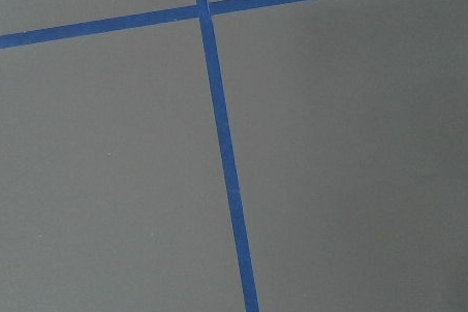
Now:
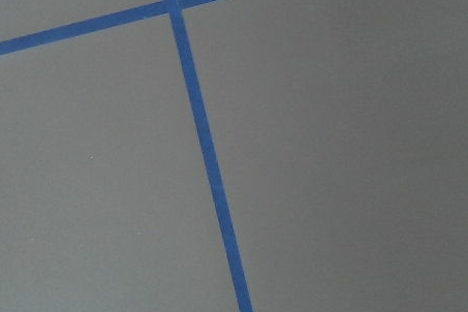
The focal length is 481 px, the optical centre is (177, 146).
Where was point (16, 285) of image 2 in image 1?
[18, 282]
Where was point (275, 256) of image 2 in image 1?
[286, 264]
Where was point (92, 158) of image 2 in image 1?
[110, 154]
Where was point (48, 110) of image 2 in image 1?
[69, 102]
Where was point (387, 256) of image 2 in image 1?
[395, 269]
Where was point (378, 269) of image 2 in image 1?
[385, 281]
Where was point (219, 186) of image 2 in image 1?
[236, 190]
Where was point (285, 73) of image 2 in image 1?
[307, 85]
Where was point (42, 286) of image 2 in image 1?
[46, 284]
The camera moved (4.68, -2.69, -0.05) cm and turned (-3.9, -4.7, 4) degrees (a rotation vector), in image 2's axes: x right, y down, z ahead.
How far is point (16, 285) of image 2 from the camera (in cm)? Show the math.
Match in image 1: (18, 282)
Lens distortion: small
With the camera's turn undone = (18, 282) rotated by (3.9, 4.7, -4) degrees = (71, 254)
Disparity in x = 71 - 16 = 55 px
Pixels from centre = 71 - 177 = -106 px
Depth = (focal length * move right - pixels from centre * move ahead) / disparity = (481 * 4.68 - (-106) * (-0.05)) / 55 = (2251.08 - 5.3) / 55 = 2245.78 / 55 = 40.8 cm
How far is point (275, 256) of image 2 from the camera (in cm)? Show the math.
Match in image 1: (286, 264)
Lens distortion: small
With the camera's turn undone = (286, 264) rotated by (3.9, 4.7, -4) degrees = (333, 223)
Disparity in x = 333 - 275 = 58 px
Pixels from centre = 333 - 177 = 156 px
Depth = (focal length * move right - pixels from centre * move ahead) / disparity = (481 * 4.68 - 156 * (-0.05)) / 58 = (2251.08 - (-7.8)) / 58 = 2258.88 / 58 = 38.9 cm
